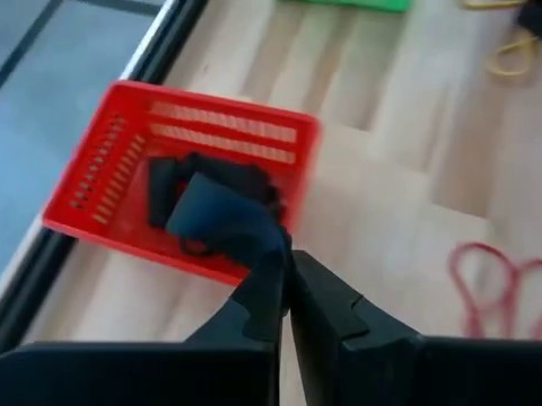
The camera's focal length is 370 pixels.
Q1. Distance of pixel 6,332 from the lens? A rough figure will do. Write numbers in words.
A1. two hundred thirty-four millimetres

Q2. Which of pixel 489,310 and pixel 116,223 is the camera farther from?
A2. pixel 116,223

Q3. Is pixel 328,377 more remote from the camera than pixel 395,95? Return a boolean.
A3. false

